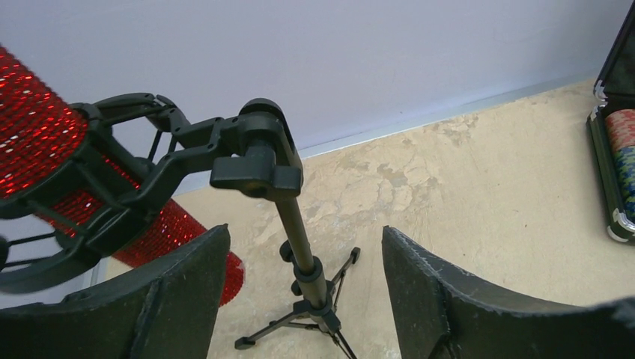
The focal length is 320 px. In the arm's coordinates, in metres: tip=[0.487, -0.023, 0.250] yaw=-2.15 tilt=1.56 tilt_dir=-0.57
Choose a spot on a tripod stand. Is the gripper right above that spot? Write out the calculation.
Tripod stand: pixel (295, 224)
Where the gripper would land: (305, 234)
Error right in the picture ≈ -0.005 m
Error up in the picture ≈ 0.010 m
Picture right, in the arm's axes = (cos(yaw), sin(yaw)) = (cos(-2.15), sin(-2.15)) = (-0.547, -0.837)
Picture up, in the arm's axes = (-sin(yaw), cos(yaw)) = (0.837, -0.547)
Move = error right * picture right + error up * picture up = -0.005 * (-0.547, -0.837) + 0.010 * (0.837, -0.547) = (0.011, -0.001) m
Target = tip + move = (0.487, -0.023) + (0.011, -0.001) = (0.498, -0.024) m
Length of the move = sqrt(0.011^2 + (-0.001)^2) = 0.011 m
Lined up (within 0.02 m)? 0.011 < 0.02, so yes
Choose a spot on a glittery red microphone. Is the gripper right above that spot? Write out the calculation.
Glittery red microphone: pixel (38, 120)
Where the gripper would land: (305, 234)
Error right in the picture ≈ -0.075 m
Error up in the picture ≈ 0.003 m
Picture right, in the arm's axes = (cos(yaw), sin(yaw)) = (cos(-2.15), sin(-2.15)) = (-0.547, -0.837)
Picture up, in the arm's axes = (-sin(yaw), cos(yaw)) = (0.837, -0.547)
Move = error right * picture right + error up * picture up = -0.075 * (-0.547, -0.837) + 0.003 * (0.837, -0.547) = (0.044, 0.061) m
Target = tip + move = (0.487, -0.023) + (0.044, 0.061) = (0.531, 0.038) m
Length of the move = sqrt(0.044^2 + 0.061^2) = 0.075 m
Lined up (within 0.02 m)? 0.075 >= 0.02, so no
